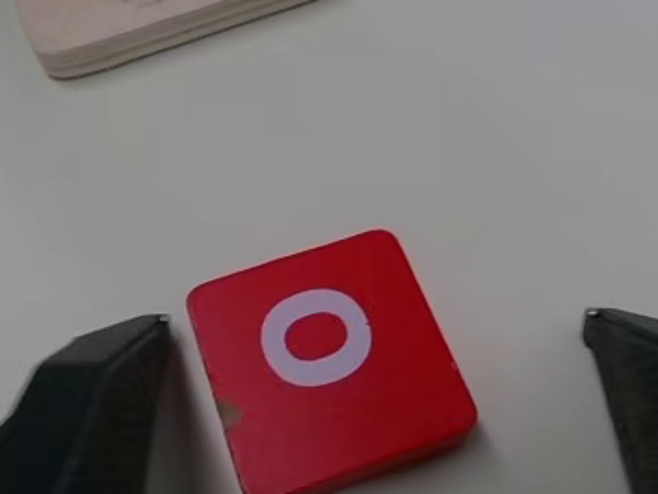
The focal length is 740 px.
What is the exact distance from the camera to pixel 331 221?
0.120m

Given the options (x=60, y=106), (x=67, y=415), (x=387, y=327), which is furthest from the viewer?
(x=60, y=106)

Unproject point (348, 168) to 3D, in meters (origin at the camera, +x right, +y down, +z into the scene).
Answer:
(0.003, -0.013, 0.126)

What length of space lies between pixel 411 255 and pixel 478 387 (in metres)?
0.023

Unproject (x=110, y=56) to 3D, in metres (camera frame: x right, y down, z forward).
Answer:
(-0.040, -0.035, 0.134)

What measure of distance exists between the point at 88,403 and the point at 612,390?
7.0 centimetres

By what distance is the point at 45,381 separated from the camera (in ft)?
0.244

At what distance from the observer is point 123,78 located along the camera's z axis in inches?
5.31

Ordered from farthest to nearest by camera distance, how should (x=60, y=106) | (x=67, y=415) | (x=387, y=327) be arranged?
1. (x=60, y=106)
2. (x=387, y=327)
3. (x=67, y=415)

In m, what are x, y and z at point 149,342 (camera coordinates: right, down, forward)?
(-0.023, 0.012, 0.095)

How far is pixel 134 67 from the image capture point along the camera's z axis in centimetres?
13.6

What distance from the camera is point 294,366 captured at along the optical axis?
0.326ft

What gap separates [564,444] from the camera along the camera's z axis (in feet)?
0.338

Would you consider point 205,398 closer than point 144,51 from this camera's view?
Yes

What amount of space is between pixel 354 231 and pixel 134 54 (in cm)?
5.4

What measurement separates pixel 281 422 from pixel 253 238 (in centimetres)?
3.3

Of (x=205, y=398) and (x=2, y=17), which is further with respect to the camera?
(x=2, y=17)

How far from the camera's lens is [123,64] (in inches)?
5.37

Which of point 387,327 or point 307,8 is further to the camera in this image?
point 307,8

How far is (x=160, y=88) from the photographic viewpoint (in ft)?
0.440

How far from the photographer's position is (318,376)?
9.9cm
